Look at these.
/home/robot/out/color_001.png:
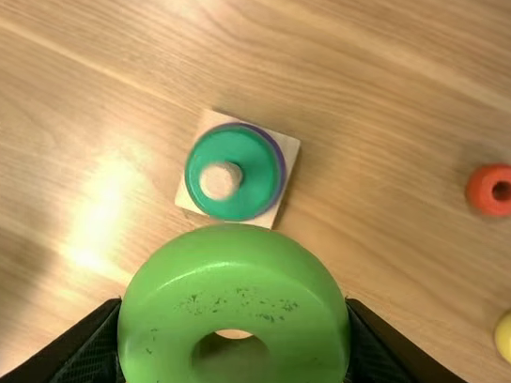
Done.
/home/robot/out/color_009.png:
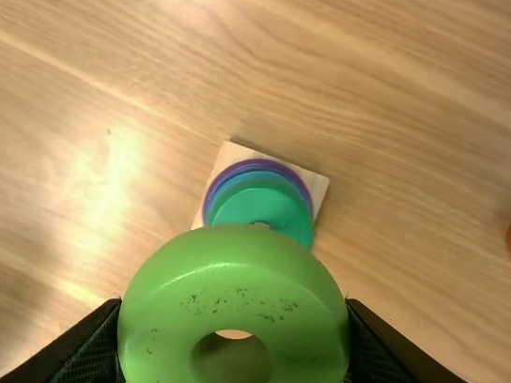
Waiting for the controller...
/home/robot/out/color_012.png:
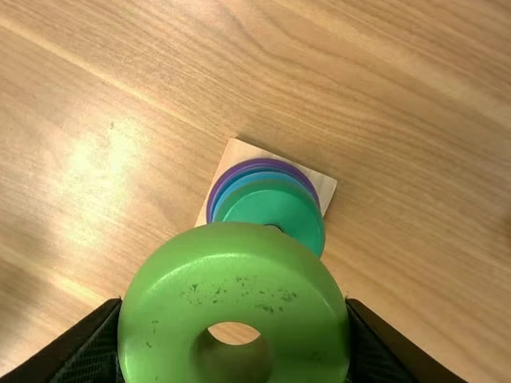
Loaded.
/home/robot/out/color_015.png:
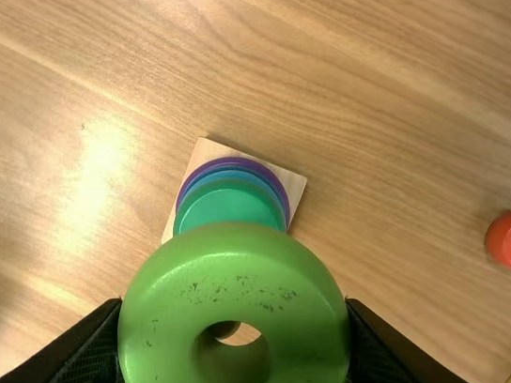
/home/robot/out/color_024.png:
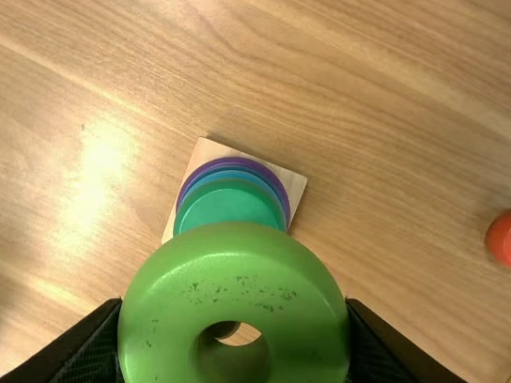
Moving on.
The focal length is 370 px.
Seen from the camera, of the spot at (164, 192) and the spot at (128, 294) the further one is the spot at (164, 192).
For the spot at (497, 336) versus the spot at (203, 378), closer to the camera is the spot at (203, 378).
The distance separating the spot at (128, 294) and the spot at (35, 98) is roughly 24.7 cm.
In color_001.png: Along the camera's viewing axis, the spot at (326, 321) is 7.8 cm out.
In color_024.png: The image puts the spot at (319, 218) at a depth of 28.5 cm.
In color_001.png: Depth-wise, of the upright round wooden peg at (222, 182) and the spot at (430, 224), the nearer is the upright round wooden peg at (222, 182).
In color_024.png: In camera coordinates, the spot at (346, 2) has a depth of 26.3 cm.
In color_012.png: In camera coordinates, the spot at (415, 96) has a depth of 27.4 cm.
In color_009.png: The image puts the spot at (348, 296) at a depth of 29.9 cm.
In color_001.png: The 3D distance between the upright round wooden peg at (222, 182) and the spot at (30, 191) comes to 22.3 cm.
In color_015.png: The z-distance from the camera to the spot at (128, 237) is 28.2 cm.
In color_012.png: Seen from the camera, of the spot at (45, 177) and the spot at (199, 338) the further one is the spot at (45, 177).
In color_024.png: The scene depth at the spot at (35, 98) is 26.5 cm.
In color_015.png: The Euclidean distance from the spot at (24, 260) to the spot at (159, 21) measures 21.6 cm.
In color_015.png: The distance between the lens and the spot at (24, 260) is 28.2 cm.
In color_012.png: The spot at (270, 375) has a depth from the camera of 8.6 cm.
